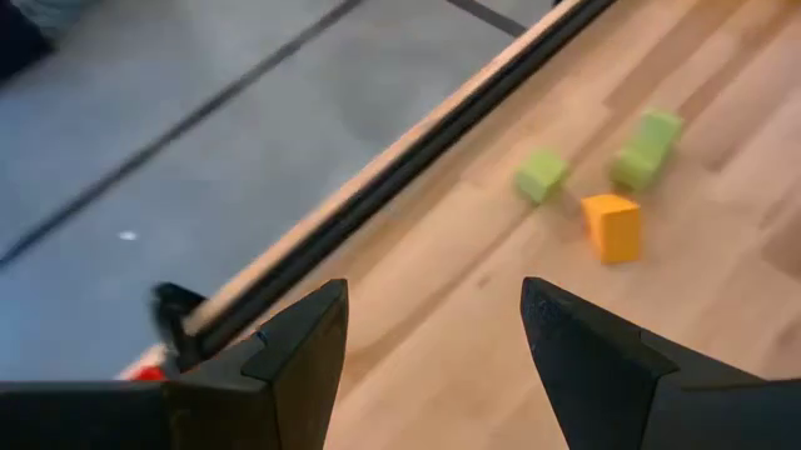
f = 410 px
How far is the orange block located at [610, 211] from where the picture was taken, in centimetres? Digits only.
29.5

